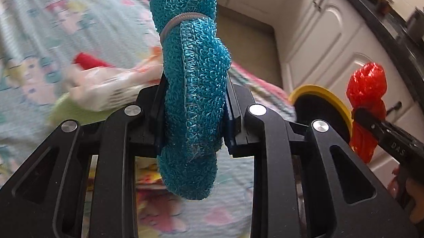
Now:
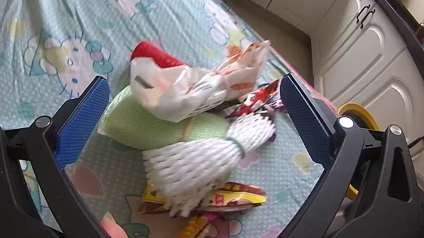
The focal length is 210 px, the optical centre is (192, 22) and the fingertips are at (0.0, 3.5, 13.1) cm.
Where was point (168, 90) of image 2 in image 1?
[83, 86]
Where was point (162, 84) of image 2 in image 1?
[81, 82]
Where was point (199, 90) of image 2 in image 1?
[107, 83]
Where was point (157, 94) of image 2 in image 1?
[79, 90]
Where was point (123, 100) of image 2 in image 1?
[64, 99]
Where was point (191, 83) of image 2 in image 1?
[105, 78]
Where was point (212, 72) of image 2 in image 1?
[129, 70]
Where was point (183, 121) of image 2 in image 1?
[107, 111]
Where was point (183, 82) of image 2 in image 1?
[95, 78]
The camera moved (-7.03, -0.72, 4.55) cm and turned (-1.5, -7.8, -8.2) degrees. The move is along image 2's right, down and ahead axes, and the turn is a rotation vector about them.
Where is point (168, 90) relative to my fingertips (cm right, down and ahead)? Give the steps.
In image 1: (83, 86)
Lens distortion: too large to triangulate
Estimated depth ≈ 15.0 cm
Right of the camera ≈ -1.7 cm
Down from the camera ≈ 5.1 cm
Offset = (right, down, depth) - fingertips = (-1.7, 5.1, 15.0) - (0.0, 3.5, 13.1) = (-1.7, 1.6, 1.9) cm
Between the fingers? no
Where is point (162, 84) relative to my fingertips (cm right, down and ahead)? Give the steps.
In image 1: (81, 82)
Lens distortion: too large to triangulate
Estimated depth ≈ 16.1 cm
Right of the camera ≈ -2.4 cm
Down from the camera ≈ 5.0 cm
Offset = (right, down, depth) - fingertips = (-2.4, 5.0, 16.1) - (0.0, 3.5, 13.1) = (-2.4, 1.5, 3.0) cm
Between the fingers? no
